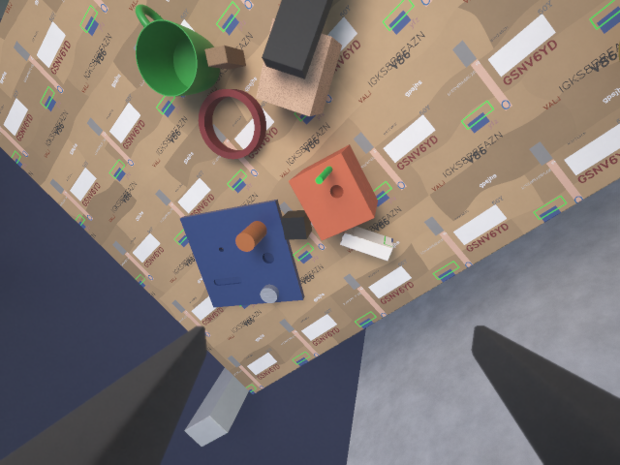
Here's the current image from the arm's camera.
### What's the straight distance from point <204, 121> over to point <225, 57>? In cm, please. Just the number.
10.3

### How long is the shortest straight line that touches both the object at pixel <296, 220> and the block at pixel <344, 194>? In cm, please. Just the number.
2.3

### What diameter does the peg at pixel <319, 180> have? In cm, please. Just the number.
0.8

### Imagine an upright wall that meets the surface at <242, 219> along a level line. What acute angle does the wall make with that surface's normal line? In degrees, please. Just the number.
0

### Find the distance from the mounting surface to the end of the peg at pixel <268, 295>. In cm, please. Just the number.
1.2

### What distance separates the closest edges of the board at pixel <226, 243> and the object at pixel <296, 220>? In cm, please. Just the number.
0.8

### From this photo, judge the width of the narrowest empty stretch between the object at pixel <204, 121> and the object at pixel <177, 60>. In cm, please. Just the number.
0.9

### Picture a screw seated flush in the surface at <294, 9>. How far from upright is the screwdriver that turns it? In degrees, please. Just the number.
22

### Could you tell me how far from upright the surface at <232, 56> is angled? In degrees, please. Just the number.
0

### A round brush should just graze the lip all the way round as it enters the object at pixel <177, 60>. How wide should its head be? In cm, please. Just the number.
8.2

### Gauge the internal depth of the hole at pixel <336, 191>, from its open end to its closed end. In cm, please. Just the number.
1.4

